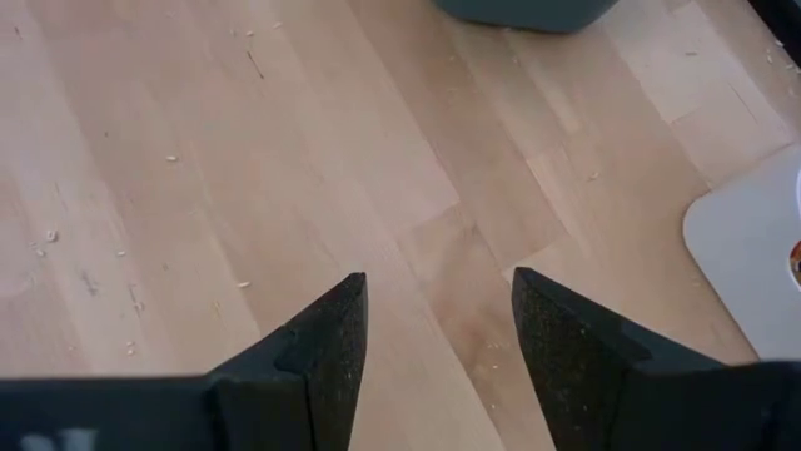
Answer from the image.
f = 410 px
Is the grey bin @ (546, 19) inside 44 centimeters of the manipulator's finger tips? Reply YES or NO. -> YES.
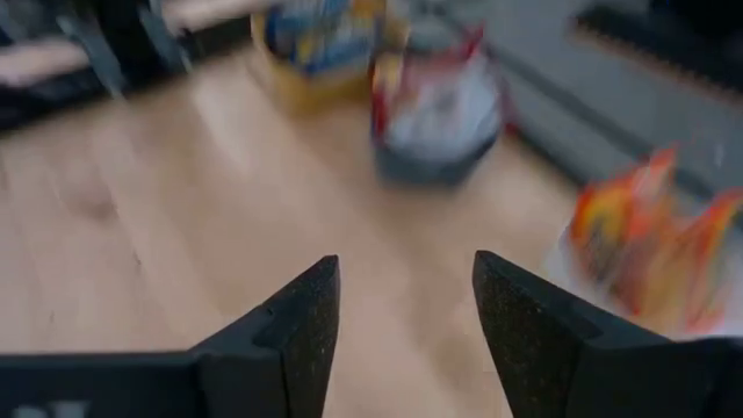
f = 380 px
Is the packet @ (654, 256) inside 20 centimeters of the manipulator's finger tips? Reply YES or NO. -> NO.
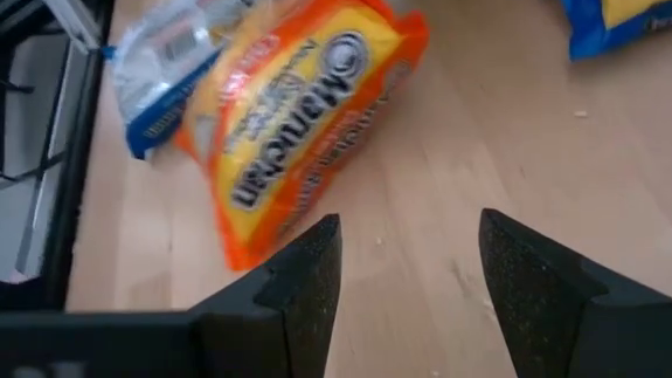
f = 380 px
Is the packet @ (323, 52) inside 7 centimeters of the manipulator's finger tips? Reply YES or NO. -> NO.
